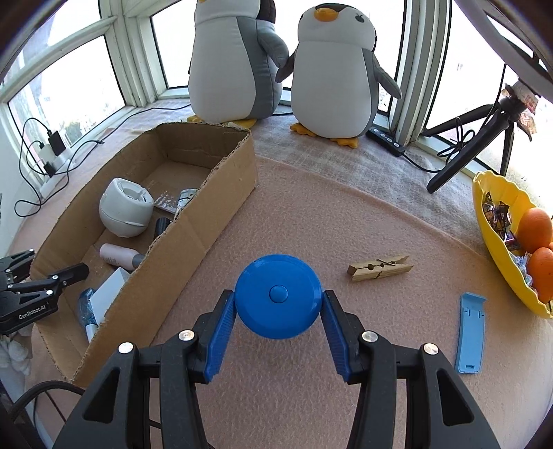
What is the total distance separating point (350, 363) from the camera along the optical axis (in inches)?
2.50

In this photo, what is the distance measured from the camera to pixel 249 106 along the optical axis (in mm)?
284

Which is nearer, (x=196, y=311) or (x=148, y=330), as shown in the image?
(x=148, y=330)

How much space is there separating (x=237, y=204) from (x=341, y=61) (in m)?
0.21

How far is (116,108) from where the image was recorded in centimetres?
44.4

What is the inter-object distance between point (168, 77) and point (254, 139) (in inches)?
19.64

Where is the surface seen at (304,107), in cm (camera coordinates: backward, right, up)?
(-25.2, 3.7, 18.3)

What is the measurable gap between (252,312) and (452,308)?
7.11 inches

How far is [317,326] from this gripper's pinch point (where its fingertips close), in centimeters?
4.4

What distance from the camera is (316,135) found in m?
0.29

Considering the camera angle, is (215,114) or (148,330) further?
(215,114)

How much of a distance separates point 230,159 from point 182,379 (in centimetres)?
15.1

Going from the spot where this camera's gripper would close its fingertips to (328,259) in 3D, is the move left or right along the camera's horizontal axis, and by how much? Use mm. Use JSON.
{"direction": "right", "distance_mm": 42}

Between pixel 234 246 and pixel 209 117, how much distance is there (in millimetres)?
261

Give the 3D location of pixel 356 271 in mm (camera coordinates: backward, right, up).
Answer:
(-158, 62, -25)

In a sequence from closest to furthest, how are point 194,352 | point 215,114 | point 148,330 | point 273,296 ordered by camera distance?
point 194,352, point 273,296, point 148,330, point 215,114

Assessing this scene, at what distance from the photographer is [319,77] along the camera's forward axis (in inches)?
8.20

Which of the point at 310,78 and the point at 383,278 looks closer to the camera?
the point at 383,278

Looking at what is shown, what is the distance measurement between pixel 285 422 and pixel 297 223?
0.558ft

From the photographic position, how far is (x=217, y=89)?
264 mm

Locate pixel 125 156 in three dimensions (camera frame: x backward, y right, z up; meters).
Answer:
(-0.205, -0.194, 0.106)

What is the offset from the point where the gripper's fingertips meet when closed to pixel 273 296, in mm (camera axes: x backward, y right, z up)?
(21, -3, 7)

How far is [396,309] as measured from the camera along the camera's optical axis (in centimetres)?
14.9

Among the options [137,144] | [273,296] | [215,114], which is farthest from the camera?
[215,114]

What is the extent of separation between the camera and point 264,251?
0.18 meters

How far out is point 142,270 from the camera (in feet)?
0.36

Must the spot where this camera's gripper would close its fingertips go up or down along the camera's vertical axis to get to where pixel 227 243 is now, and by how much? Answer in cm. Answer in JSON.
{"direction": "up", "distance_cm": 3.3}
